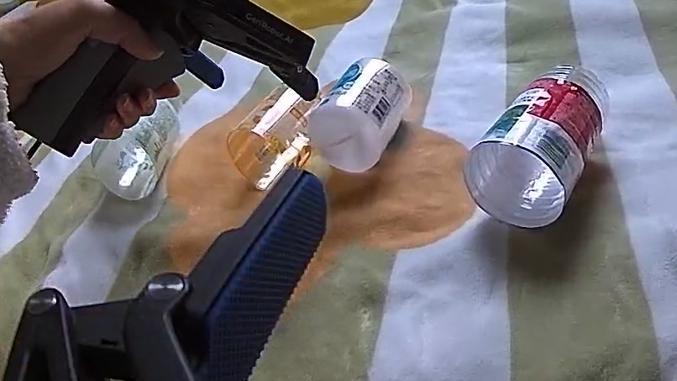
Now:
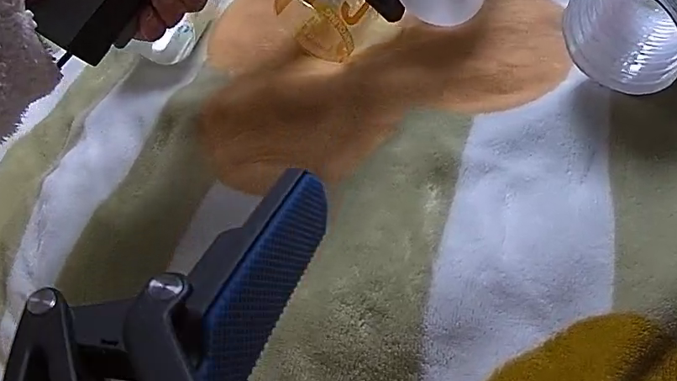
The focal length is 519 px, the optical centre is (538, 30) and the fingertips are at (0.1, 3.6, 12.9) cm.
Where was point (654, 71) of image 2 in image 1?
[542, 208]
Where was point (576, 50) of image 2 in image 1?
[478, 194]
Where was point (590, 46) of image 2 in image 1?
[488, 191]
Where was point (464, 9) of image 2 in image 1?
[366, 162]
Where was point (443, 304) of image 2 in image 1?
out of view
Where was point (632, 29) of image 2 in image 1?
[521, 177]
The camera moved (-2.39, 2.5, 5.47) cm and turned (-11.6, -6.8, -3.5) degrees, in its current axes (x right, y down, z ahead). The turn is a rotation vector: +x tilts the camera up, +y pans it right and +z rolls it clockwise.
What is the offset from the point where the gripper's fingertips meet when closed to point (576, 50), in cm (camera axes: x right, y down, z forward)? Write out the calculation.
In image 1: (478, 194)
Lens distortion: too large to triangulate
Depth by eye ≈ 26.2 cm
Right of the camera = (x − centre x) × depth / focal length = (576 − 538) × 26.2 / 519 = 1.9 cm
Down from the camera = (y − centre y) × depth / focal length = (50 − 30) × 26.2 / 519 = 1.0 cm
Offset = (right, down, depth) − fingertips = (1.9, 1.0, 26.2) − (0.1, 3.6, 12.9) = (1.8, -2.6, 13.3) cm
Would the fingertips close on that exact spot? no
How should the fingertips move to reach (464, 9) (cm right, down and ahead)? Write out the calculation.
In image 1: (366, 162)
Lens distortion: too large to triangulate
Depth by eye ≈ 31.9 cm
Right of the camera = (x − centre x) × depth / focal length = (464 − 538) × 31.9 / 519 = -4.5 cm
Down from the camera = (y − centre y) × depth / focal length = (9 − 30) × 31.9 / 519 = -1.3 cm
Offset = (right, down, depth) − fingertips = (-4.5, -1.3, 31.9) − (0.1, 3.6, 12.9) = (-4.6, -4.9, 19.0) cm
Would the fingertips close on that exact spot? no
